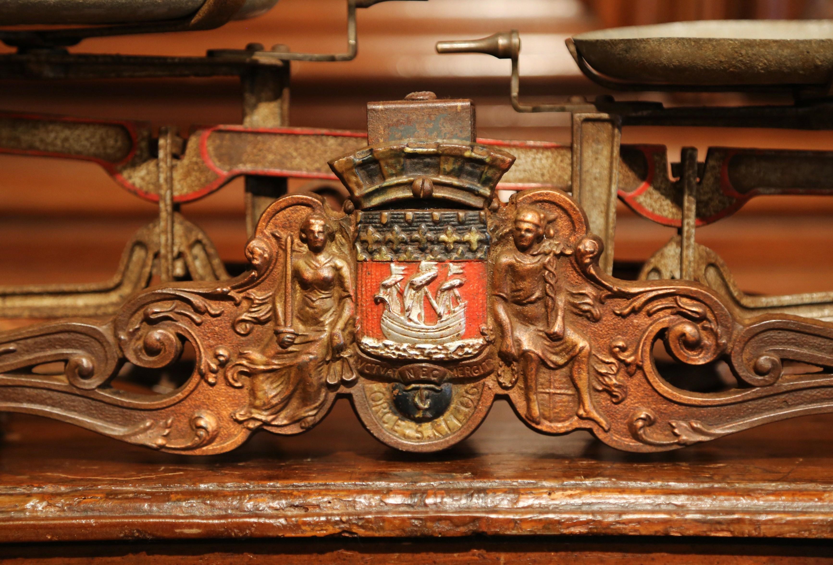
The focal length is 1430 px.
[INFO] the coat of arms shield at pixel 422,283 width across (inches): 1.9
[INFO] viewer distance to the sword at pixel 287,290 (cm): 46.3
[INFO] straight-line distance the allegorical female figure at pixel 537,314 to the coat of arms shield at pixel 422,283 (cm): 3.9
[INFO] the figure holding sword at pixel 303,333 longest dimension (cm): 6.9
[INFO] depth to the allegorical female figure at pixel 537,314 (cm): 45.9
